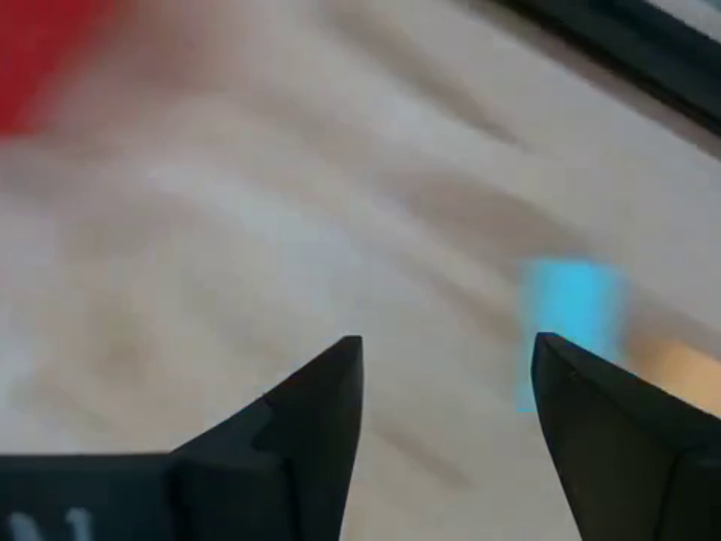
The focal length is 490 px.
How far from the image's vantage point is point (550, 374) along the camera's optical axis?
9.1 centimetres

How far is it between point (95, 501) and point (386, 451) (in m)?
0.18

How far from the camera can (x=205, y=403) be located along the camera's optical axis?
21.5 centimetres

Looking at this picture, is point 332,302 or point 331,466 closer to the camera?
point 331,466

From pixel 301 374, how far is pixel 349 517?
14.6 centimetres

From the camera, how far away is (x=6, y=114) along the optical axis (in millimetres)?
214

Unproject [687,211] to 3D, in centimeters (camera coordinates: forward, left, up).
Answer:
(19.0, -13.4, 2.4)

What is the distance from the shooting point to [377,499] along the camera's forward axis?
20.3 cm

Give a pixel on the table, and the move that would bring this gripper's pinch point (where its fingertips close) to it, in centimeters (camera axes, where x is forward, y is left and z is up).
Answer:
(449, 392), offset (9.3, -1.7, -3.1)

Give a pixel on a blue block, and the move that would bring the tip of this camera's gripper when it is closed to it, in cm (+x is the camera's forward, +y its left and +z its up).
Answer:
(573, 322), offset (8.7, -6.8, -0.2)

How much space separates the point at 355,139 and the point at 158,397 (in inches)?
5.49

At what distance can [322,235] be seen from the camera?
0.693ft

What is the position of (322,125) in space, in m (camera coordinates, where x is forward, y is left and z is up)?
(0.213, 0.016, 0.062)

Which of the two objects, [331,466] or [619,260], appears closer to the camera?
[331,466]

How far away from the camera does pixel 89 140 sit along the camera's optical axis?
228 mm

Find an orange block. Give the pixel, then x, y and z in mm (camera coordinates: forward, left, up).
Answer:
(697,377), at (187, -137, -44)

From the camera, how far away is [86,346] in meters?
0.22

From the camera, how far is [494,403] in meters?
0.20

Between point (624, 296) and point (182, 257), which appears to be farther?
point (182, 257)

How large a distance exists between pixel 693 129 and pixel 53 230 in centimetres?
27.8
